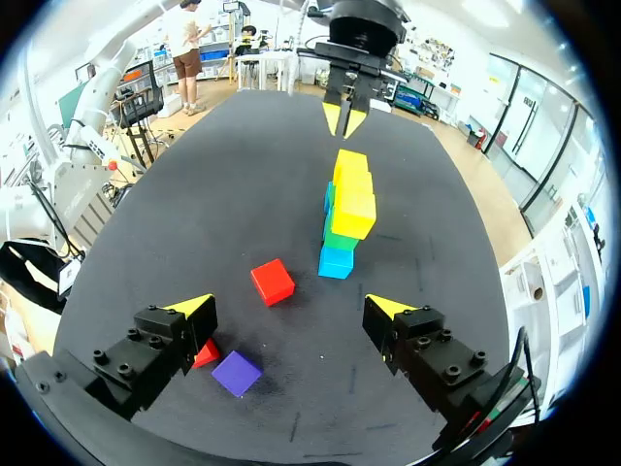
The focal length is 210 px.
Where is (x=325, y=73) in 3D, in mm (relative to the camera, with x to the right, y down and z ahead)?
(500, -2788, 2945)

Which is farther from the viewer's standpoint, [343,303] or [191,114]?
[191,114]

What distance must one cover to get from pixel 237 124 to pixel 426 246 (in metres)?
0.440

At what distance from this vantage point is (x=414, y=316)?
65 millimetres

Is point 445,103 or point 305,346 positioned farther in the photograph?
point 445,103

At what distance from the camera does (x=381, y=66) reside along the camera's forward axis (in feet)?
0.546

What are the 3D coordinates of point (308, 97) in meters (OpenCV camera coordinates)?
(0.032, -0.407, 0.556)

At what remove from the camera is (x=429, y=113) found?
2.972 m

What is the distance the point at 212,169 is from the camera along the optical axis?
0.309 m

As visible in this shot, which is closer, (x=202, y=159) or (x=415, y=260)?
(x=415, y=260)

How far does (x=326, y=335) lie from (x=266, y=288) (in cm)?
7.4

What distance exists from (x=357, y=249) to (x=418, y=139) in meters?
0.445

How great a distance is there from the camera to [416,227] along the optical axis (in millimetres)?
265

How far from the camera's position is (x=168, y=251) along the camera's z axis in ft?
0.705

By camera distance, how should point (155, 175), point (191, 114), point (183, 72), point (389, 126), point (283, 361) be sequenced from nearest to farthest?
point (283, 361) → point (155, 175) → point (389, 126) → point (183, 72) → point (191, 114)

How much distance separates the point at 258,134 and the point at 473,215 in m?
0.471

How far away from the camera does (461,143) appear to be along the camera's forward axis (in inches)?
99.40

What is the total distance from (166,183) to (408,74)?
4.129 m

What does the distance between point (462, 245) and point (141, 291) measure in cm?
45.6

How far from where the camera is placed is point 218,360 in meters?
0.151

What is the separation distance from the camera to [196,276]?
0.201 metres

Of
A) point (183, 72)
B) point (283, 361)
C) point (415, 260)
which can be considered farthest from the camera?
point (183, 72)

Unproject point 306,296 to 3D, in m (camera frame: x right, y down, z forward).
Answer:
(0.008, 0.071, 0.199)
